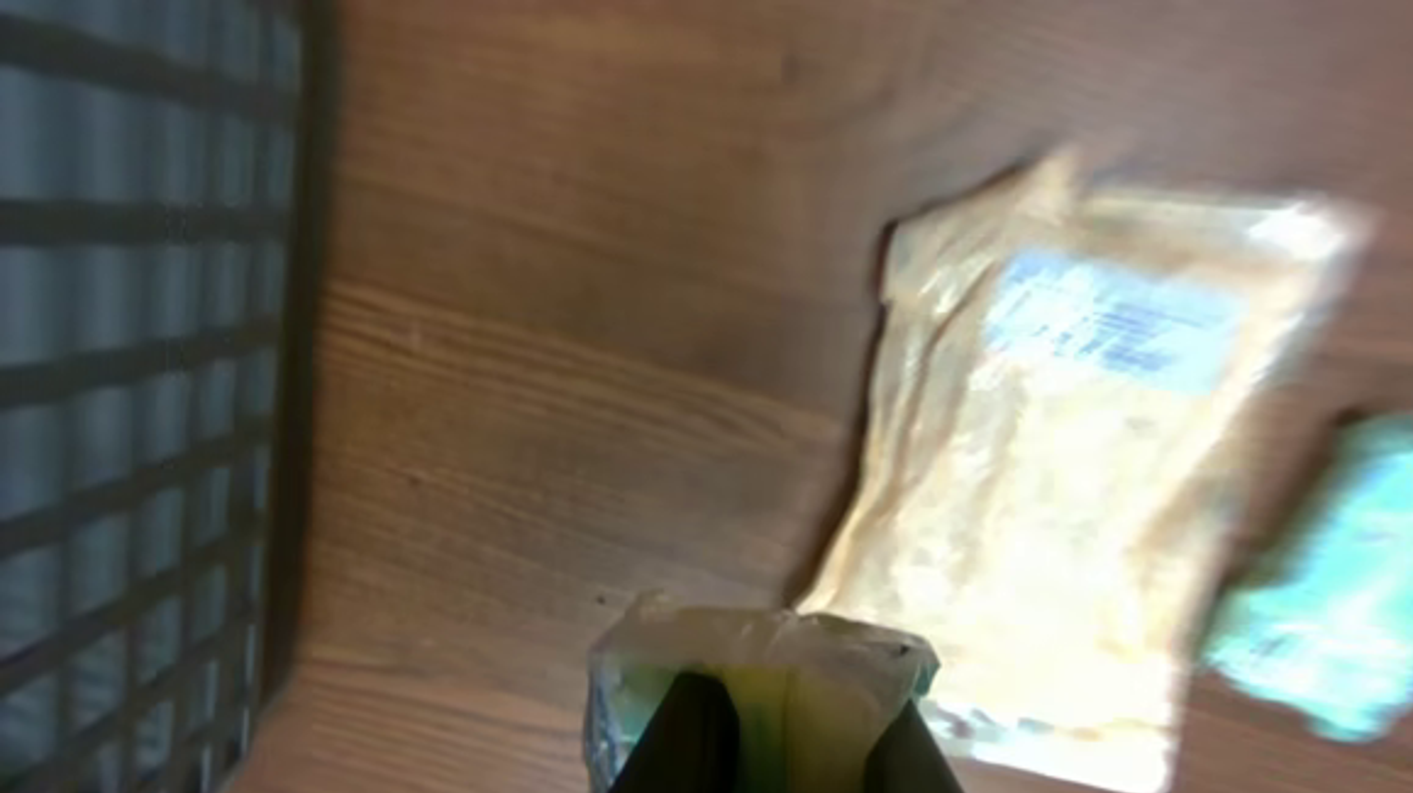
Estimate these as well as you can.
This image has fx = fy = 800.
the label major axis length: 3 inches
